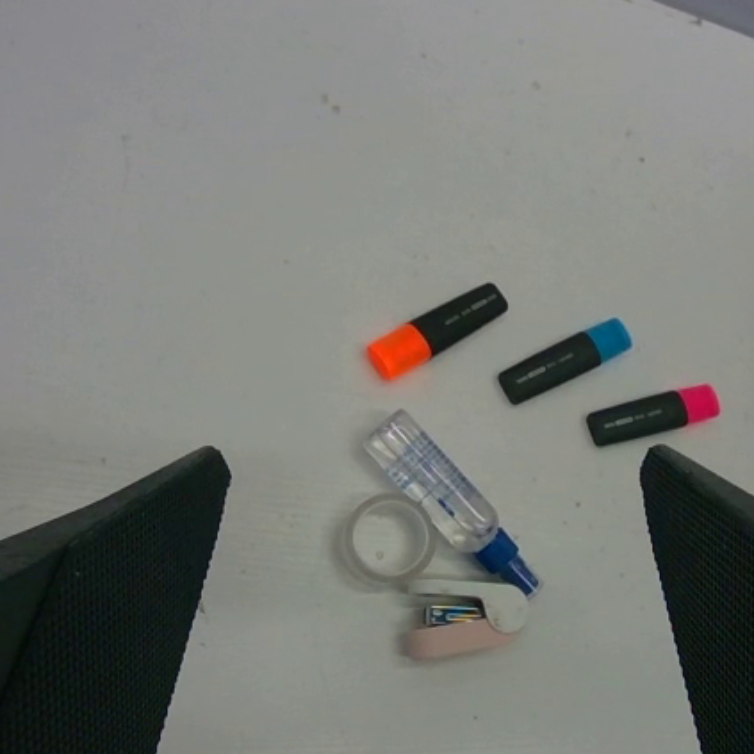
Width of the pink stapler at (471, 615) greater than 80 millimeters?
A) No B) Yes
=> A)
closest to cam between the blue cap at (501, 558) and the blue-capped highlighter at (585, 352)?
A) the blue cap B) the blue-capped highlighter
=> A)
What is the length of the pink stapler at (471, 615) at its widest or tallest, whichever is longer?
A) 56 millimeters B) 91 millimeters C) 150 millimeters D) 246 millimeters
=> A)
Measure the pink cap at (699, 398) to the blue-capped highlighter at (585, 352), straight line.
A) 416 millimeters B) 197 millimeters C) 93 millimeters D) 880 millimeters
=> C)
